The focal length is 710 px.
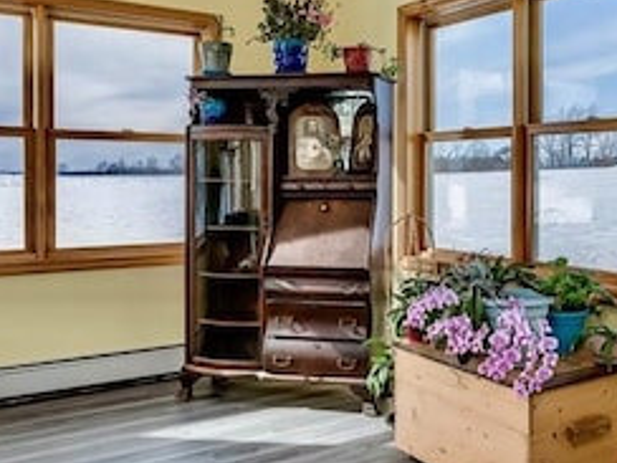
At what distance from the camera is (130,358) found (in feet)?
15.3

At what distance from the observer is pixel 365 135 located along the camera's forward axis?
4175 mm

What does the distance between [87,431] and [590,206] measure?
2.65 meters

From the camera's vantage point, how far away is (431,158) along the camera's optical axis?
4202 mm

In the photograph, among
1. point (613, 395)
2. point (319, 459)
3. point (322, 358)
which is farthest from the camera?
point (322, 358)

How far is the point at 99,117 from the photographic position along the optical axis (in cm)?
461

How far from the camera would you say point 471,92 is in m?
3.83

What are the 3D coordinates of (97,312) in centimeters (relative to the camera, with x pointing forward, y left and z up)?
(457, 115, -45)

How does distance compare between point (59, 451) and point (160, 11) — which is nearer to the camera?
point (59, 451)

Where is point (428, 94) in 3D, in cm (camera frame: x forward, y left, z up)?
(417, -73, 82)

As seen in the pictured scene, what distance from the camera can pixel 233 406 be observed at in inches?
162

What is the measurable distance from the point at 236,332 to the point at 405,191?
1.33 metres

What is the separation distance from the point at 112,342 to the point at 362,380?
5.27 ft

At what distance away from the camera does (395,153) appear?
4259 mm

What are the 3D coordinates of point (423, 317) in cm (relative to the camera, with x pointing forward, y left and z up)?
(307, -52, -37)

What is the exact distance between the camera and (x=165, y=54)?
473 cm

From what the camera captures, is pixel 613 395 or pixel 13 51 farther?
pixel 13 51

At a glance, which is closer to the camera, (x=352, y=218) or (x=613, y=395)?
(x=613, y=395)

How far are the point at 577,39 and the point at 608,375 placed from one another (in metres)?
1.53

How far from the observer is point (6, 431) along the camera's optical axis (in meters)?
3.95

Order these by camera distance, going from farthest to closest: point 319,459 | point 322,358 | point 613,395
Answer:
point 322,358, point 319,459, point 613,395

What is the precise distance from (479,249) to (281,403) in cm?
137

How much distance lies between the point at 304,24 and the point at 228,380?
7.08 feet
